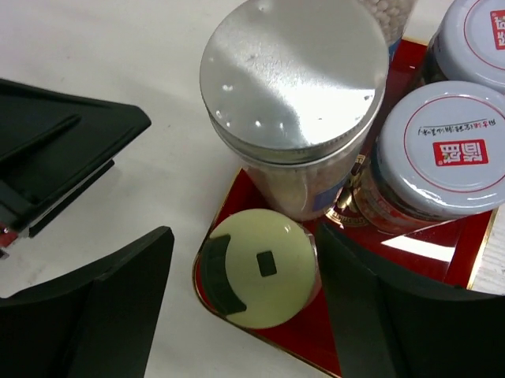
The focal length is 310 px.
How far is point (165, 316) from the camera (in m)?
0.23
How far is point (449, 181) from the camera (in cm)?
12.9
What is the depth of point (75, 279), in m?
0.08
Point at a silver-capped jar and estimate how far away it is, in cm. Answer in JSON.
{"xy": [293, 70], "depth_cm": 9.2}
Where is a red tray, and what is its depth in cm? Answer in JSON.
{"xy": [443, 252], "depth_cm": 21.0}
